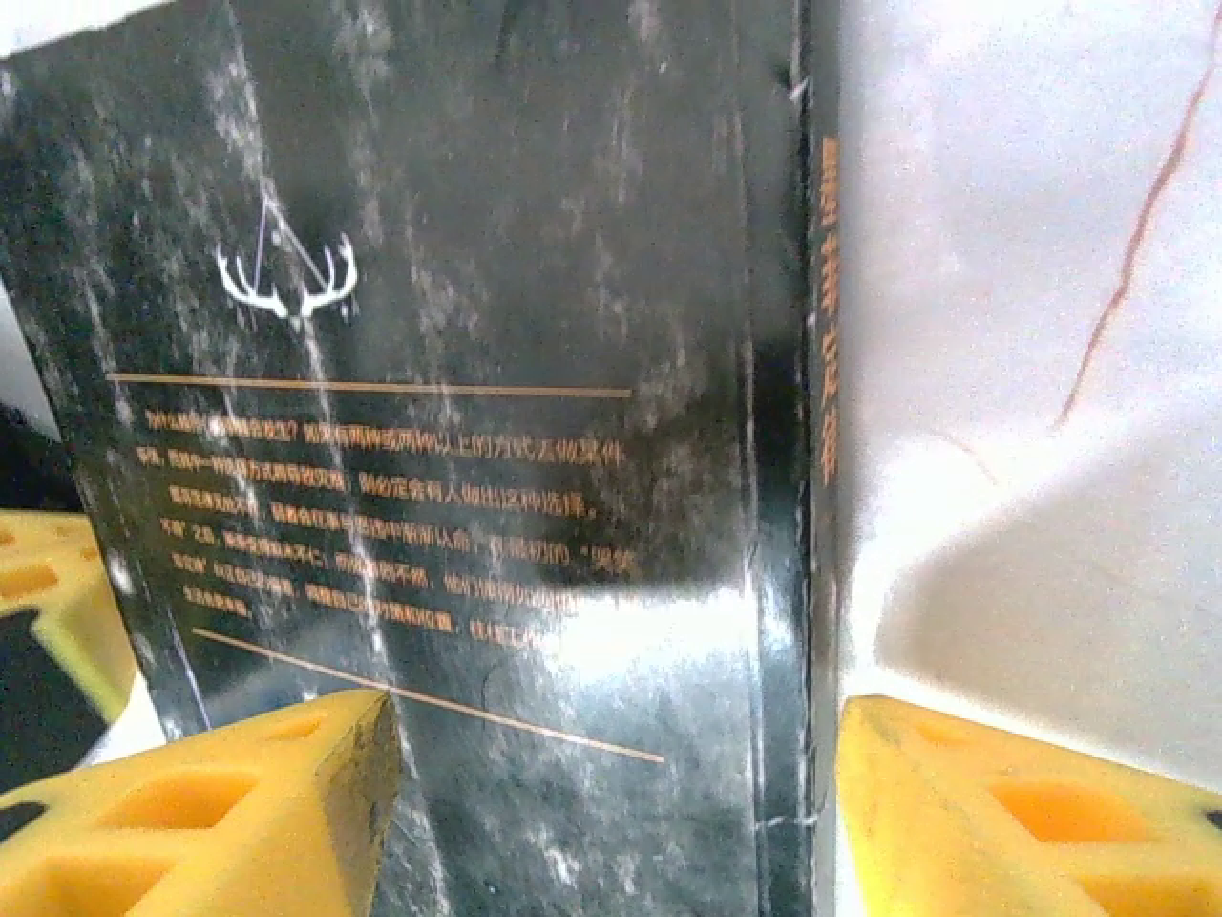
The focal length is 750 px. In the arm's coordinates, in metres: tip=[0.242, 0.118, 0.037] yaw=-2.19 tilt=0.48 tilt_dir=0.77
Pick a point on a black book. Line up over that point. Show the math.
Black book: at (426, 310)
Spot straight below the gripper: (638, 698)
Offset right in the image ≈ -0.029 m
Offset up in the image ≈ 0.049 m
Image right, in the arm's axes = (cos(yaw), sin(yaw)) = (cos(-2.19), sin(-2.19)) = (-0.580, -0.814)
Image up, in the arm's axes = (-sin(yaw), cos(yaw)) = (0.814, -0.580)
Move = offset right × image right + offset up × image up = -0.029 × (-0.580, -0.814) + 0.049 × (0.814, -0.580) = (0.057, -0.005) m
Target = tip + move = (0.242, 0.118) + (0.057, -0.005) = (0.299, 0.113) m
Distance to move = √(0.057² + (-0.005)²) = 0.057 m
Lined up before moving (within 0.02 m)? 0.057 ≥ 0.02, so no
